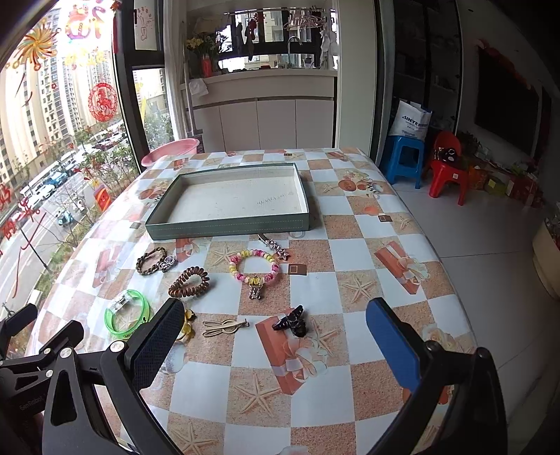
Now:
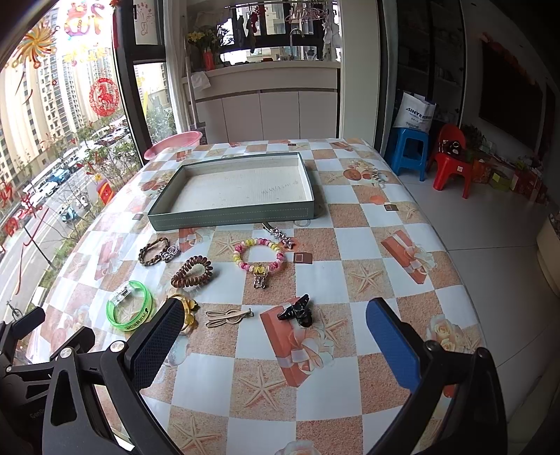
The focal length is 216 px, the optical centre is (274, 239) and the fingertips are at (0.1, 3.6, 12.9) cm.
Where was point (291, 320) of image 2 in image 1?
[286, 330]
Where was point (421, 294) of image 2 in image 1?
[414, 304]
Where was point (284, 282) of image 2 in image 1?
[279, 293]
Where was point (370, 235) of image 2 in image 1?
[364, 246]
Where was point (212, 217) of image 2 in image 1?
[209, 228]
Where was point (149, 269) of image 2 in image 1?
[147, 278]
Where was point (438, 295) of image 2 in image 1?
[430, 304]
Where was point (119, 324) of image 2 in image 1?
[117, 332]
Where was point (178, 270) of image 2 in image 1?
[175, 279]
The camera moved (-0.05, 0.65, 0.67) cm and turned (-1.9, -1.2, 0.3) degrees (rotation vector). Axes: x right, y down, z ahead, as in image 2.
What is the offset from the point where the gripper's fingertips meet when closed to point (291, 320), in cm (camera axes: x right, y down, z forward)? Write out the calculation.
In image 1: (286, 330)
Lens distortion: small
Corrected for the turn = (286, 330) rotated by (1.9, 1.2, -0.3) degrees = (291, 322)
Parallax in y = 322 - 320 = 2 px, too small to triangulate
Estimated depth: about 22.7 cm
Right of the camera: about 1.9 cm
Down from the camera: about 9.0 cm
Offset = (right, down, depth) - fingertips = (1.9, 9.0, 22.7) - (0.1, 3.6, 12.9) = (1.8, 5.4, 9.8) cm
Would closing now pinch that exact spot? no
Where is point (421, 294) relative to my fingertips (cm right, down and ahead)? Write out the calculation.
In image 1: (414, 304)
Lens distortion: too large to triangulate
Estimated depth: about 22.5 cm
Right of the camera: about 19.1 cm
Down from the camera: about 7.2 cm
Offset = (right, down, depth) - fingertips = (19.1, 7.2, 22.5) - (0.1, 3.6, 12.9) = (19.0, 3.6, 9.6) cm
Would closing now pinch that exact spot? no
